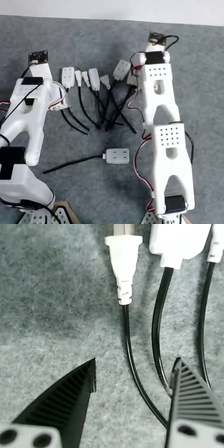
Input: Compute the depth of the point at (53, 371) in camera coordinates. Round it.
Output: about 6in
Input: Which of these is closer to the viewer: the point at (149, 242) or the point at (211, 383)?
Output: the point at (149, 242)
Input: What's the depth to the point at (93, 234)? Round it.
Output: about 5in
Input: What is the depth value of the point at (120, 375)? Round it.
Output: about 6in
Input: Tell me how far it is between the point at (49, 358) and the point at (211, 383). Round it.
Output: about 5in
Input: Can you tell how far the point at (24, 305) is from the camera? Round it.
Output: about 5in
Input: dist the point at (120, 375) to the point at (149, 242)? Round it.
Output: about 3in
